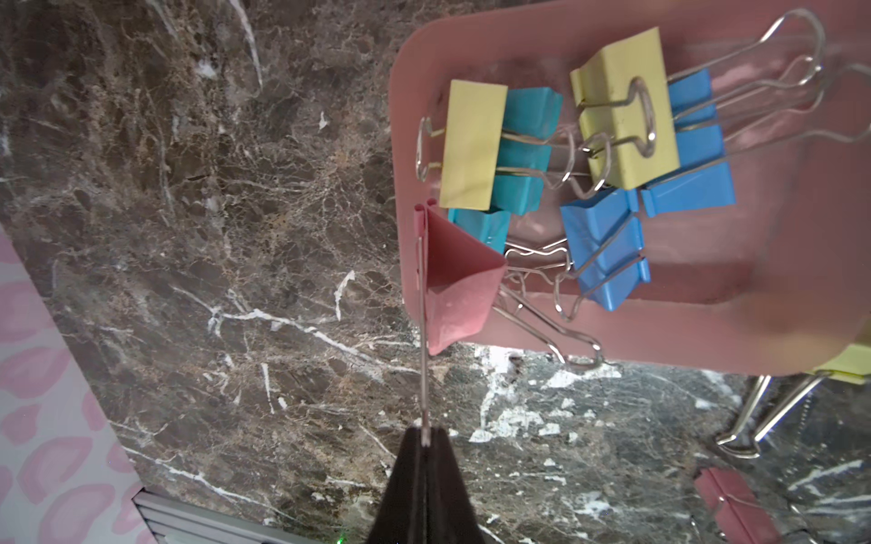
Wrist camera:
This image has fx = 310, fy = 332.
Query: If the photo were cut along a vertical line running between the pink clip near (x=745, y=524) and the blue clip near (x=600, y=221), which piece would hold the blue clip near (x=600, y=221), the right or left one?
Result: left
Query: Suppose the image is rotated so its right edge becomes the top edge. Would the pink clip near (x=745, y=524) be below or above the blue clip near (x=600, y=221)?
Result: above
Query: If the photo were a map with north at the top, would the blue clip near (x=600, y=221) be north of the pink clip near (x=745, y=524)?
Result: yes
